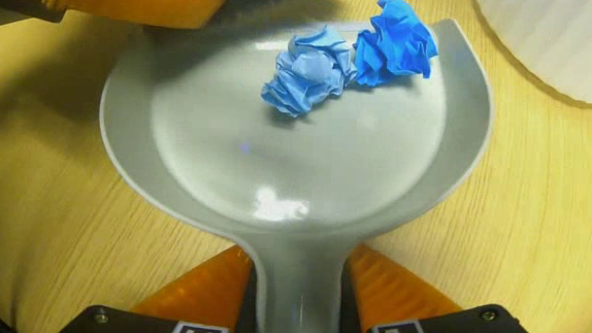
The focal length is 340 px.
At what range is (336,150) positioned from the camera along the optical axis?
17.1cm

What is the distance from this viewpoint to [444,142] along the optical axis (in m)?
0.164

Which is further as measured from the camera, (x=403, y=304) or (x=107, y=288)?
(x=107, y=288)

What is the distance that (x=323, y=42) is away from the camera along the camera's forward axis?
0.166 meters

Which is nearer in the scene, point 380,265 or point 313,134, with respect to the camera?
point 380,265

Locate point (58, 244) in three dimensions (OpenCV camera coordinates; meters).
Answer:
(-0.158, 0.070, 0.176)

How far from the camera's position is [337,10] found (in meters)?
0.218

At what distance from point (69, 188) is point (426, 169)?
0.221m

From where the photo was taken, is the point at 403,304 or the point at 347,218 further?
the point at 347,218

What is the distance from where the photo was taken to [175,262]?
16.7cm

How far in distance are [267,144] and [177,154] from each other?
49mm

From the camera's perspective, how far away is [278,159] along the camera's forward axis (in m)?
0.171

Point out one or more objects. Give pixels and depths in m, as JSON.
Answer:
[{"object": "grey dustpan", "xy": [225, 135], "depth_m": 0.174}, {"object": "wooden desktop", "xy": [565, 218], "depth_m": 0.172}]

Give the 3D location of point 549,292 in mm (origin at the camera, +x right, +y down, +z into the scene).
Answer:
(163, 108, 158)

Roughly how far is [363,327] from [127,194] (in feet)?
0.505

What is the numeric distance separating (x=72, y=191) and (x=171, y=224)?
0.082 m

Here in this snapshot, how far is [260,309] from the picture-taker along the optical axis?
0.334ft

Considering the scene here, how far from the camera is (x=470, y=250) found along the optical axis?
0.171m
